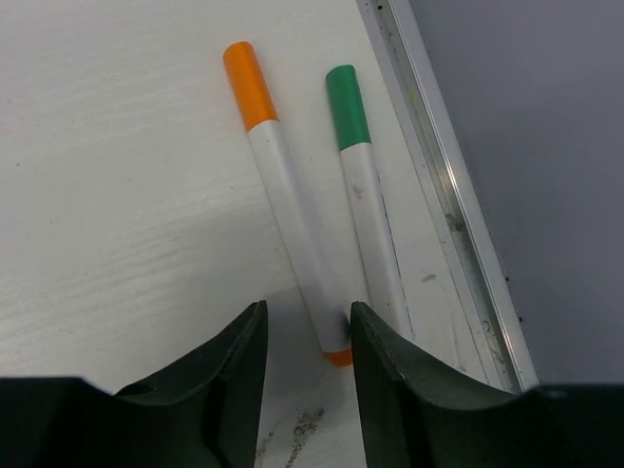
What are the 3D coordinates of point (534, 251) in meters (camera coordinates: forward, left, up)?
(0.186, -0.101, -0.008)

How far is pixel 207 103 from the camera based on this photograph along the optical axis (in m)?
0.16

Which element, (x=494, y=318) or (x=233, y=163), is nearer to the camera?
(x=233, y=163)

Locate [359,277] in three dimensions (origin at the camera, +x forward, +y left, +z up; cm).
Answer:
(16.0, -1.8, -1.7)

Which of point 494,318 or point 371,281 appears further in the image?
point 494,318

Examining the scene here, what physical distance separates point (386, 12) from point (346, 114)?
0.243ft

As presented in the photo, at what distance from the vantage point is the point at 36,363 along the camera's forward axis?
0.456 ft

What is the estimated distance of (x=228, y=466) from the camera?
0.264 ft

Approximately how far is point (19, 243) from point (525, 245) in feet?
0.67

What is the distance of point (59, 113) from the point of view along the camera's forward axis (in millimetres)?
146

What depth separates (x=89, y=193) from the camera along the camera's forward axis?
0.478ft

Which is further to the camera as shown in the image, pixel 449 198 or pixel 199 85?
pixel 449 198

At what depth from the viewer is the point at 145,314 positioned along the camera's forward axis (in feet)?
0.48

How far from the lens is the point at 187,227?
151mm

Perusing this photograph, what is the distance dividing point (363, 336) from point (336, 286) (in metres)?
0.05

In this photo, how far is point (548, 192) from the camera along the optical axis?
0.559 ft

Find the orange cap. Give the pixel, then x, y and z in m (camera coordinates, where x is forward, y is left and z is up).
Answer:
(249, 87), at (0.151, 0.023, 0.053)

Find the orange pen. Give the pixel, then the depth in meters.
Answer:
(288,203), 0.157 meters

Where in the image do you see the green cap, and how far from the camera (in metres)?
(346, 107), 0.157 metres

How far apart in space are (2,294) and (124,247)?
0.137 feet
